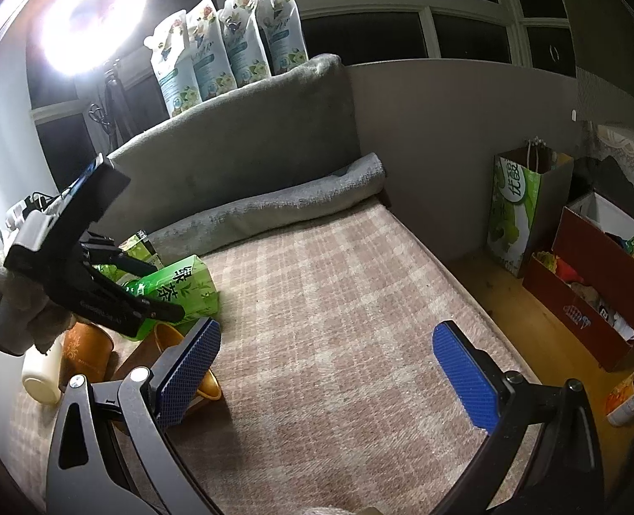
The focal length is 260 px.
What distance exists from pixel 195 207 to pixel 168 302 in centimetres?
20.1

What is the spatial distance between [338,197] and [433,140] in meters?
0.204

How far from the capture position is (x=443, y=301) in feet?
0.596

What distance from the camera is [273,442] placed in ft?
0.434

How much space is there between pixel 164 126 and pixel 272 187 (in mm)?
188

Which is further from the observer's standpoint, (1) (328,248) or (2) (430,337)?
(1) (328,248)

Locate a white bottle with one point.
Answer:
(41,372)

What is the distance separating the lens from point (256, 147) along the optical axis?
0.323m

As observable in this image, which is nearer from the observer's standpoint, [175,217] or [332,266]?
[332,266]

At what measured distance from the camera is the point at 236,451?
130 mm

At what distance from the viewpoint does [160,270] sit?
22.8 cm

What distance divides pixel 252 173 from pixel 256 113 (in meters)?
0.086

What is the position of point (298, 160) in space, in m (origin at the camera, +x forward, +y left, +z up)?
(0.345, 0.026, 0.137)

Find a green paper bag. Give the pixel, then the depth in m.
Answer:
(520,209), 0.365 m

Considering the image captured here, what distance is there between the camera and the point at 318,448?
125 millimetres

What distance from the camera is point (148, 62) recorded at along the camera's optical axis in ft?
2.157

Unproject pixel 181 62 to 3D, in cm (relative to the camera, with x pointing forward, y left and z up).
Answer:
(30.1, 23.7, 33.2)

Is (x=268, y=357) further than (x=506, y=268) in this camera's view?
No

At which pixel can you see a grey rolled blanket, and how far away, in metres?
(282, 205), 0.311 metres

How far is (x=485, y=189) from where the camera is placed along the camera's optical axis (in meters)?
0.430
